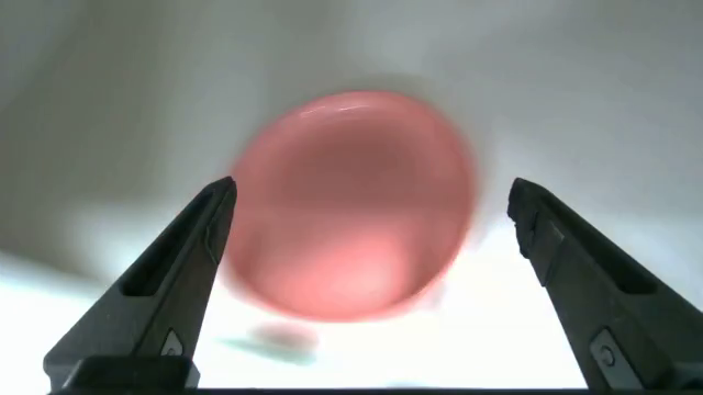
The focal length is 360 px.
What's the distance to the darker red round dish located at (x=352, y=203) from the camera position? In centimeters, please.
It's roughly 21.7 cm from the lens.
Which is nearer in depth, the point at (x=480, y=250) or the point at (x=371, y=42)?
The point at (x=480, y=250) is closer.
The point at (x=559, y=275) is it farther from camera than the point at (x=410, y=283)?
No
Would the point at (x=599, y=114) be more than 40 cm from the camera in this shot?
No
For this image, determine the depth of the point at (x=462, y=374). In centimeters, please.
The camera is 17.4 cm from the point at (x=462, y=374).
Quick sanity check: the point at (x=502, y=246) more than 10 cm out from the camera?
Yes
